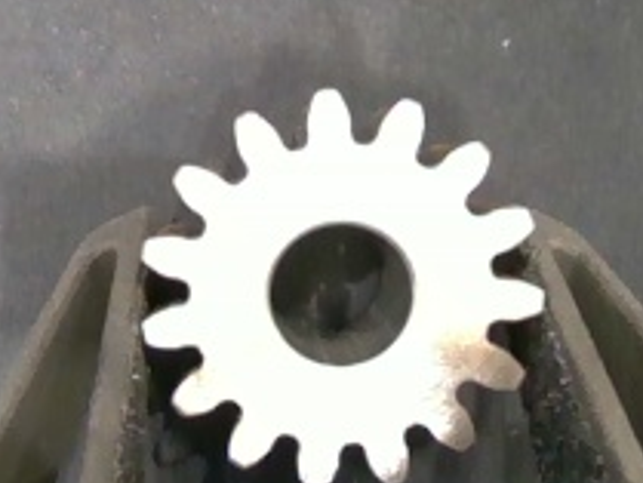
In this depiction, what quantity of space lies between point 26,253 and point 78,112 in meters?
0.02

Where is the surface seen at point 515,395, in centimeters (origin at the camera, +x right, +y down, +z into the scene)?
(2.5, 2.0, 13.1)

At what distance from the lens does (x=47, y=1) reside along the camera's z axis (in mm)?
123

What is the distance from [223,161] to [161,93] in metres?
0.01

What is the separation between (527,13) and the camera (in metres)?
0.13

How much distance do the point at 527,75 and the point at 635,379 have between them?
4.5cm

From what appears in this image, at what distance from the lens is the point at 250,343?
0.10 metres

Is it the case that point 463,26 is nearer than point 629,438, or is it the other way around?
point 629,438

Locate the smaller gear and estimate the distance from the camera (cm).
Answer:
(339, 287), 11.9 cm

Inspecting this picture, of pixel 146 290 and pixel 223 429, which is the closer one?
pixel 146 290

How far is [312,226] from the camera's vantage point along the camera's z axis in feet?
0.34

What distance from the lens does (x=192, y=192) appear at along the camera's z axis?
10.3 cm

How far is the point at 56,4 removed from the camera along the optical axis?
12.3 cm

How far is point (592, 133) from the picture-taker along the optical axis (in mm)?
130

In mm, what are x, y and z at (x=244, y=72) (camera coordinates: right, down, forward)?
(-10, -21, 126)

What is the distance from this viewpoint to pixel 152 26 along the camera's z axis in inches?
4.90
